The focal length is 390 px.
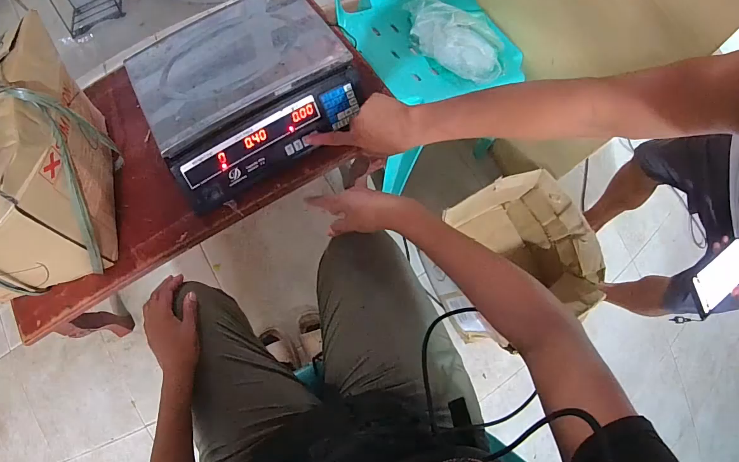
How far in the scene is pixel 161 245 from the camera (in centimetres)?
58.5

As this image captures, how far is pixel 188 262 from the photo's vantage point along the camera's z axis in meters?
1.000

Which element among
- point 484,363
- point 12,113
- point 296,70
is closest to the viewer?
point 12,113

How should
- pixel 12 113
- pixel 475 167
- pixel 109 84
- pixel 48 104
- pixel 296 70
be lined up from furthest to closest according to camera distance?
pixel 475 167, pixel 109 84, pixel 296 70, pixel 48 104, pixel 12 113

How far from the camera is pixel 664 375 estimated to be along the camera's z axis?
1.100 meters

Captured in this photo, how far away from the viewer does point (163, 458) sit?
13.98 inches

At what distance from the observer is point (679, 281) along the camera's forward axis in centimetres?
66.8

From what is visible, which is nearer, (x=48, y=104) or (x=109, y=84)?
(x=48, y=104)

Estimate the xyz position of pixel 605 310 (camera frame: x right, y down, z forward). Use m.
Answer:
(0.828, 0.279, 1.165)

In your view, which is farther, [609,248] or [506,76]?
[609,248]

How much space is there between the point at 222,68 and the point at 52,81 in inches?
11.00

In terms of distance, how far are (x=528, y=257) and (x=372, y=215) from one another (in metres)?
0.790

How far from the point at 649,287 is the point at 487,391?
534mm

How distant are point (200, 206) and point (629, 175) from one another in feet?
3.122

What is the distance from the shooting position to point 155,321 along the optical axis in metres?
0.460

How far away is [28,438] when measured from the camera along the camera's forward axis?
738mm

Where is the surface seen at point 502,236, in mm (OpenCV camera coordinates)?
(394, 18, 1106)

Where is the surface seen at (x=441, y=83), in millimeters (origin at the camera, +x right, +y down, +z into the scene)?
(158, -311, 780)

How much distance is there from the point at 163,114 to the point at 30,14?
0.280 m

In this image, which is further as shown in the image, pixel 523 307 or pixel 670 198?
pixel 670 198

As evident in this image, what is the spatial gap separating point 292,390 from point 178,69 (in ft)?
1.759

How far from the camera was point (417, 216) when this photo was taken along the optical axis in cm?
43.8

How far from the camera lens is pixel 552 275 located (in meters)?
1.034
